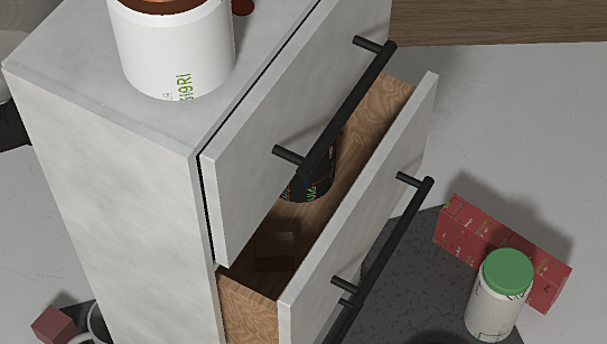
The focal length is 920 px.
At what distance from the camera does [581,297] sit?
4.131 ft

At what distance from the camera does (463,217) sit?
1232 mm

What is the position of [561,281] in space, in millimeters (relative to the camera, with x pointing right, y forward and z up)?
(336, 1176, -143)

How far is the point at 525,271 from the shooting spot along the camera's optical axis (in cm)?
111.0

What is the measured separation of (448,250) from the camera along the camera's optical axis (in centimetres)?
129.4

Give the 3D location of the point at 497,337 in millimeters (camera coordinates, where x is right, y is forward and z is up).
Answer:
(258, 1200, -220)

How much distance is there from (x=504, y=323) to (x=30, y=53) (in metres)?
0.737

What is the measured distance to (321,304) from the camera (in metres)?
0.827

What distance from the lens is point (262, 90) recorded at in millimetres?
644

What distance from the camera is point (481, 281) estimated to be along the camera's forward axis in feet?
3.687

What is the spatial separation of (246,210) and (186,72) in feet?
0.492

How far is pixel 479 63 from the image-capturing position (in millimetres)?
1504

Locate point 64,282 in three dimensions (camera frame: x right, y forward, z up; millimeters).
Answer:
(-328, 1272, -152)

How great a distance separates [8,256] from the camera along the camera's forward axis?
129.5 cm
